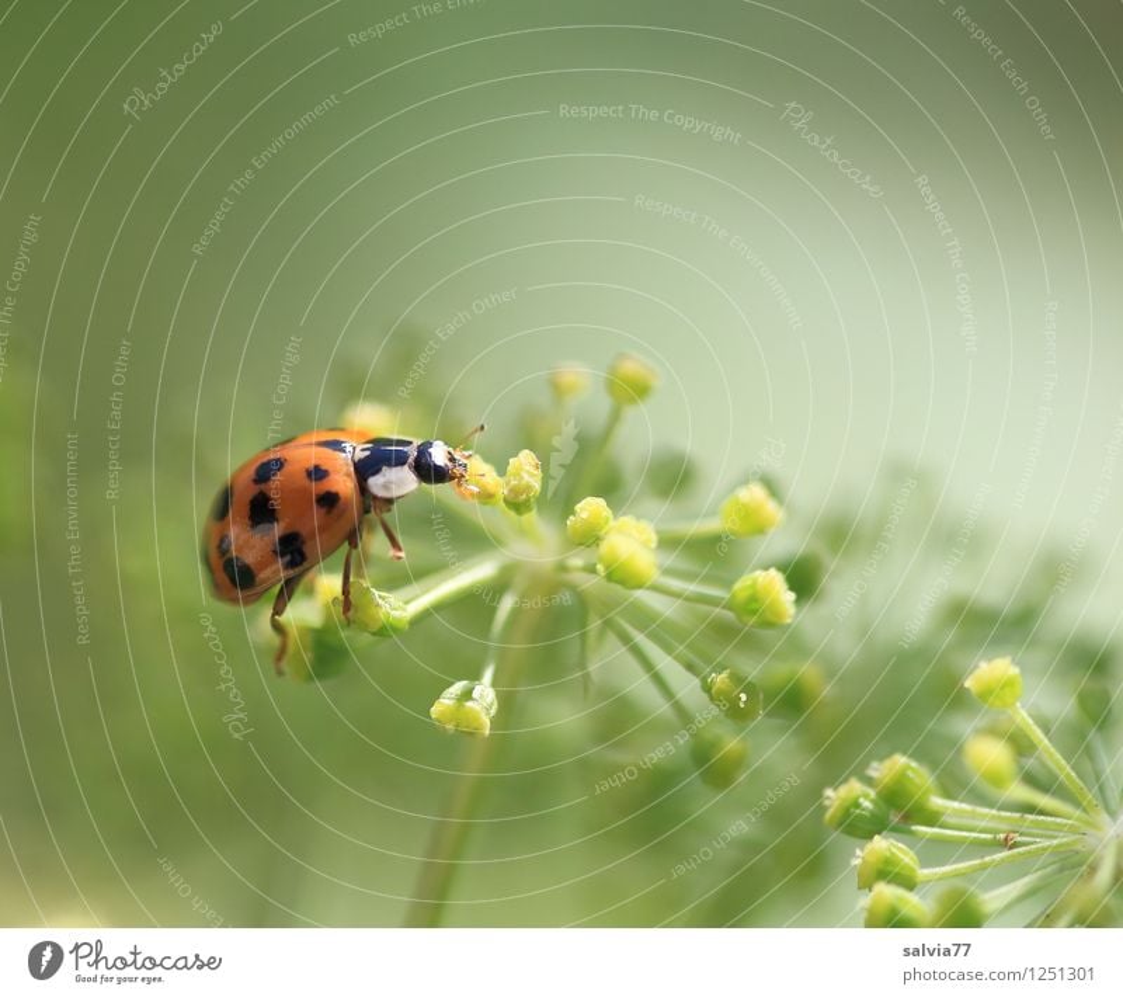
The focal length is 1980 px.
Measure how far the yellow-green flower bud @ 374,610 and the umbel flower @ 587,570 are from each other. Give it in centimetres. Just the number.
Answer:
0.6
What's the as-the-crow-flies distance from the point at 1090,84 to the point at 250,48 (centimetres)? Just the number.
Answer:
2.5
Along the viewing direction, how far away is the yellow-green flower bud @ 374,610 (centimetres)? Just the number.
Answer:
4.6
